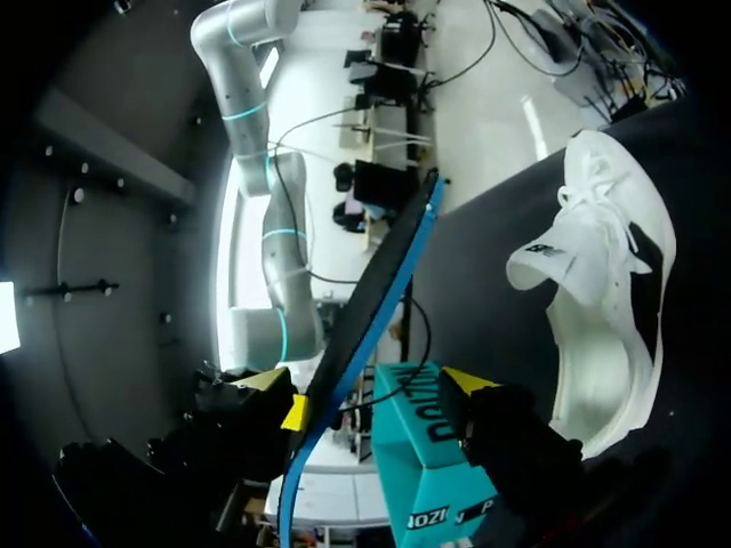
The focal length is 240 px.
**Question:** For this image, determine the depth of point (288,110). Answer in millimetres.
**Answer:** 2921 mm.

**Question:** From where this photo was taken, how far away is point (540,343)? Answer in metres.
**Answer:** 0.251 m.

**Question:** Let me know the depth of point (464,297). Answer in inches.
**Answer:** 18.9 in.

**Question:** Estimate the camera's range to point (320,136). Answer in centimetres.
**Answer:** 301.1 cm.

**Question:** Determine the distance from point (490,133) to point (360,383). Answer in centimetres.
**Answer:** 281.8 cm.

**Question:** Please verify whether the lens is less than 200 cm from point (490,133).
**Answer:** Yes.

